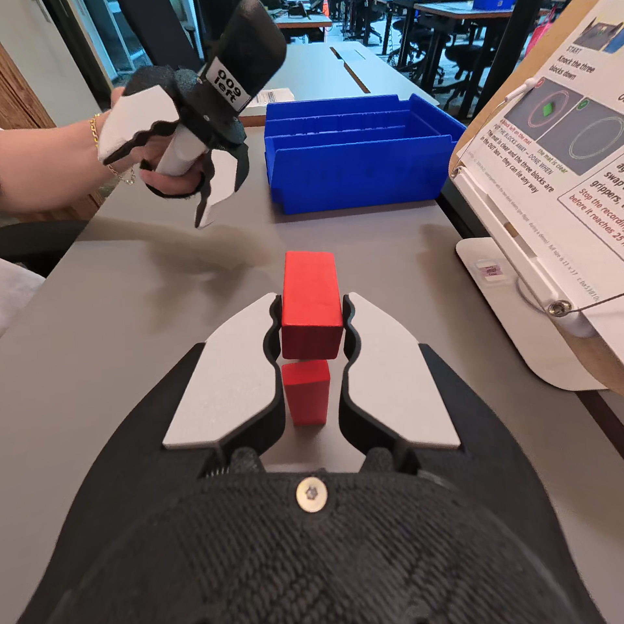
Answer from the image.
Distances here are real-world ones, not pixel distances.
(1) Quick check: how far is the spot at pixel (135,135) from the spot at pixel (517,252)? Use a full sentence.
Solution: The vector from the spot at pixel (135,135) to the spot at pixel (517,252) has a length of 300 millimeters.
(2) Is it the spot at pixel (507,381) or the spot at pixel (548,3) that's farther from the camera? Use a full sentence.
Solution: Looking at the spot at pixel (507,381) and the spot at pixel (548,3), the one further back is the spot at pixel (548,3).
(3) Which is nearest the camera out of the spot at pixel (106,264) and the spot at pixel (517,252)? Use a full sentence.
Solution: Of the spot at pixel (106,264) and the spot at pixel (517,252), the one in front from the camera's view is the spot at pixel (517,252).
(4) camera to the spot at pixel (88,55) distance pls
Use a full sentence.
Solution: The scene depth at the spot at pixel (88,55) is 3058 millimeters.
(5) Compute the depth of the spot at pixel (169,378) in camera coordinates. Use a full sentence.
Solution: The spot at pixel (169,378) appears at a camera distance of 80 millimeters.
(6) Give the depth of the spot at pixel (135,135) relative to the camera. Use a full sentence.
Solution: In camera coordinates, the spot at pixel (135,135) has a depth of 189 millimeters.
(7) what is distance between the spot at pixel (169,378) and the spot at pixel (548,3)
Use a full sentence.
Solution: The 3D distance between the spot at pixel (169,378) and the spot at pixel (548,3) comes to 6055 millimeters.
